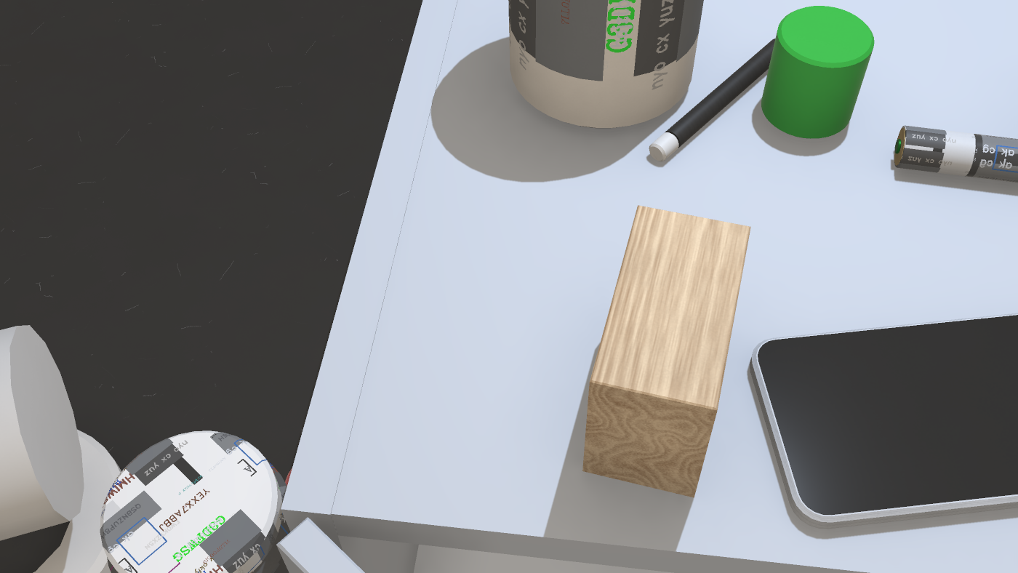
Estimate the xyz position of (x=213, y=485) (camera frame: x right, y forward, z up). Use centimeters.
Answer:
(-12.5, 44.7, -8.4)

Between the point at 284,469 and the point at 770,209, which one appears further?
the point at 284,469

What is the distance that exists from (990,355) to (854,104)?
0.13 meters

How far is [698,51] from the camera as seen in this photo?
0.51 metres

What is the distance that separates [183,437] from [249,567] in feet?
0.22

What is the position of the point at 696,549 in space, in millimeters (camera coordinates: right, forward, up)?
(63, 355, -89)

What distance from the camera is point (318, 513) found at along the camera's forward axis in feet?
1.20

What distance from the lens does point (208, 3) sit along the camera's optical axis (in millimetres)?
886

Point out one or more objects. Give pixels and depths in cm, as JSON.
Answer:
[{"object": "pen", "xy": [712, 105], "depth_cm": 47.5}, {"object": "block", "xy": [664, 350], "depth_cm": 33.3}]

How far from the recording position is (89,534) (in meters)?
0.56

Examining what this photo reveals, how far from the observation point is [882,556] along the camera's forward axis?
1.156 ft

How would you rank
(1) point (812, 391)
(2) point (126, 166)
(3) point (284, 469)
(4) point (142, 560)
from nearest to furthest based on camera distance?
1. (1) point (812, 391)
2. (4) point (142, 560)
3. (3) point (284, 469)
4. (2) point (126, 166)

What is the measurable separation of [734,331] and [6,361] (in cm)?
31.9

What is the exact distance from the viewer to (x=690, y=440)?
337 millimetres

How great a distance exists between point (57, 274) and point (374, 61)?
290 millimetres

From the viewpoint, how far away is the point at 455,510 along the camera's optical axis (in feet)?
1.20

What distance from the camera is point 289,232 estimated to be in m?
0.73

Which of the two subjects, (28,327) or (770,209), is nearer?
(770,209)
